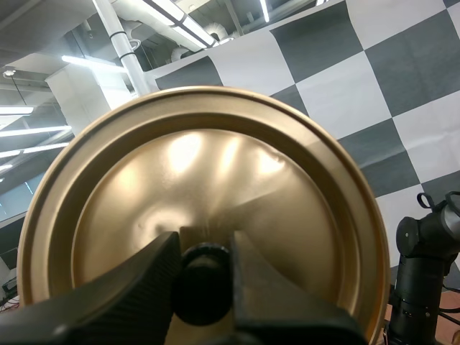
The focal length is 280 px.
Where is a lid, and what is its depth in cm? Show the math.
Location: (205, 163)
Opposite edges: (39, 186), (382, 224)
Size in the image = sqrt((382 - 39)^2 + (224 - 186)^2) = 345 px
True size ≈ 17.6 cm
Distance from the camera = focal length * true size / size in the image = 280 * 17.6 / 345 = 14.3 cm
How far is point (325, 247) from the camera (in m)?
0.148
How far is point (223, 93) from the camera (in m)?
0.152
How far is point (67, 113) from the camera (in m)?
4.601
